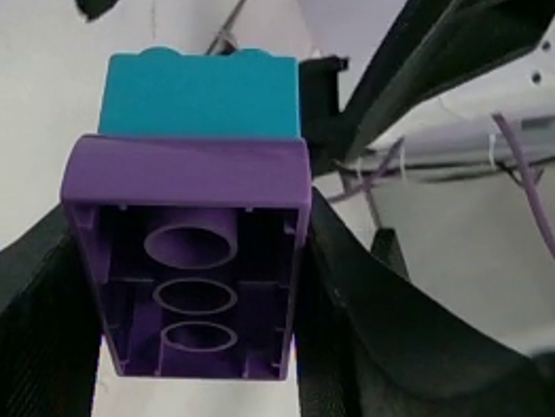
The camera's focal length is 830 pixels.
Pick the farther one: the point at (437, 236) or the point at (380, 115).
Options: the point at (437, 236) | the point at (380, 115)
the point at (437, 236)
What distance is the point at (278, 200) from the camera at?
Options: 0.051 m | 0.072 m | 0.103 m
0.103 m
which one closer to camera, the point at (356, 24) or the point at (403, 53)?
Options: the point at (356, 24) | the point at (403, 53)
the point at (403, 53)
how far away is the point at (284, 250) from the camera in this shot
Options: 0.122 m | 0.249 m
0.122 m
Camera distance of the point at (534, 170)?
Options: 0.998 m | 2.838 m | 2.003 m | 1.414 m
0.998 m
